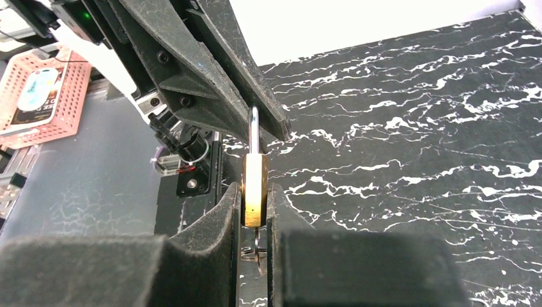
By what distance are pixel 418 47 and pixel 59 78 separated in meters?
0.962

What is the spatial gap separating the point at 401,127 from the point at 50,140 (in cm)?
86.3

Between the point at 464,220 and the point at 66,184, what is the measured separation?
0.802 meters

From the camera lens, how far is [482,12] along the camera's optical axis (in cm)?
66.4

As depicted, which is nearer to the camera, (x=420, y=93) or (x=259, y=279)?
(x=259, y=279)

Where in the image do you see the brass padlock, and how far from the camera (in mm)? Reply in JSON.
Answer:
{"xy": [254, 182], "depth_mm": 120}

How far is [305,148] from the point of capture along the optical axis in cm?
54.9

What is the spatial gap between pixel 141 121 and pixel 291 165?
0.417 metres

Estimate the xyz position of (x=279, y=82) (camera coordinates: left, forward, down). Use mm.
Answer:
(-20, 668, -179)

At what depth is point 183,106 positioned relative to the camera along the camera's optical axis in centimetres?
17.7

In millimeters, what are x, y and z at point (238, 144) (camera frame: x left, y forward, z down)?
(71, 591, -24)

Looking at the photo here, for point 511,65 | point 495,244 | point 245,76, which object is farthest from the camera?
point 511,65

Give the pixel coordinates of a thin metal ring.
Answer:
(255, 252)

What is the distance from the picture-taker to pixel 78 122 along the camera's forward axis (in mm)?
746

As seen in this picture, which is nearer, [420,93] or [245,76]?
[245,76]

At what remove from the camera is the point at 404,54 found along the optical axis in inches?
24.83

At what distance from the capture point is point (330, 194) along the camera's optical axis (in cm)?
48.5

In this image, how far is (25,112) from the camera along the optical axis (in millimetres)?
727

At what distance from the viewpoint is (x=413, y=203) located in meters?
0.447
